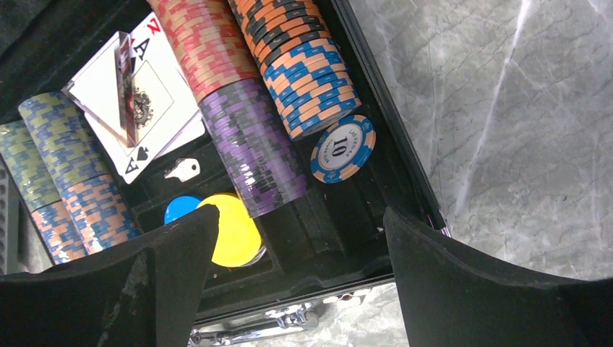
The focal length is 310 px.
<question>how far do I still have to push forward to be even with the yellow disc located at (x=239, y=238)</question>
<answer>0.6 inches</answer>
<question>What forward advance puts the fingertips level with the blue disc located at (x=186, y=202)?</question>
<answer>1.8 inches</answer>
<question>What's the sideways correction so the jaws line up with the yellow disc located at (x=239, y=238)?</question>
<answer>left: 1.6 inches</answer>
